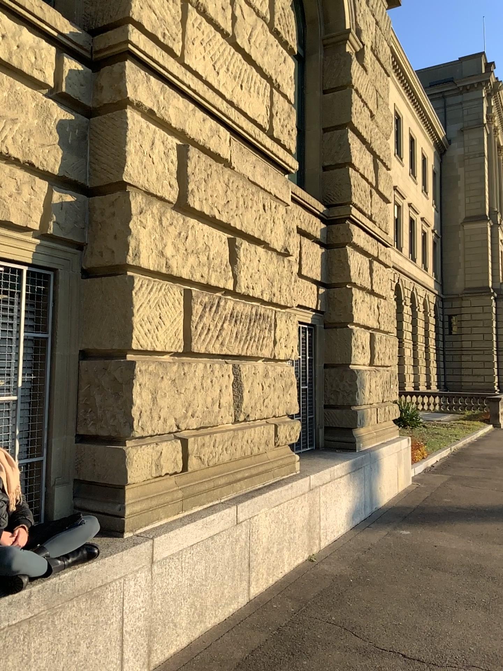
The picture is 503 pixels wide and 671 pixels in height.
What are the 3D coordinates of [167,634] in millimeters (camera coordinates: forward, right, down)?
(3230, -480, 1776)

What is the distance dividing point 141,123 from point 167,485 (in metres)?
2.26

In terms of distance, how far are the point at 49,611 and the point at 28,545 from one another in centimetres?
30

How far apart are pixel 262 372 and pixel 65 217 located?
209 cm

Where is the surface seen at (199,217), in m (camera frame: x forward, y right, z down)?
(3.98, -0.37, -0.79)

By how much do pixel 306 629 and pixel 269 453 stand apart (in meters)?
1.43

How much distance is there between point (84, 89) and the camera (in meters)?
3.51

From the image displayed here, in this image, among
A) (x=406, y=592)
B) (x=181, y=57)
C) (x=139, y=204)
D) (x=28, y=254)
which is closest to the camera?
(x=28, y=254)

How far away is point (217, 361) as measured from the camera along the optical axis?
4.05 metres

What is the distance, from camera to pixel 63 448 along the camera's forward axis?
131 inches

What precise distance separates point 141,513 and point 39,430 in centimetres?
77

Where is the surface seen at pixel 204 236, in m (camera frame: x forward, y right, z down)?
(4.03, -0.33, -0.67)

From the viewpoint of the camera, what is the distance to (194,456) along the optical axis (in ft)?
12.4

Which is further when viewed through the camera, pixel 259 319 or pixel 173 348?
pixel 259 319

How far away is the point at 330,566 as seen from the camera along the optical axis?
4.76 metres

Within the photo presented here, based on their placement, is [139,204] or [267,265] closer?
[139,204]

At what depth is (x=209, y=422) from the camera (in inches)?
155

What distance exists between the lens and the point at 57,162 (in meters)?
3.27

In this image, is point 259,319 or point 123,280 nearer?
point 123,280

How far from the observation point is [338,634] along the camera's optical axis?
355cm

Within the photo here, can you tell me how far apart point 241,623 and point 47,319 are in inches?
91.8

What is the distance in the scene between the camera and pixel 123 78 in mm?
3447

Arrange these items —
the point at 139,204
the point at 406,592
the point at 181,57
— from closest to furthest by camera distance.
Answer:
the point at 139,204, the point at 181,57, the point at 406,592
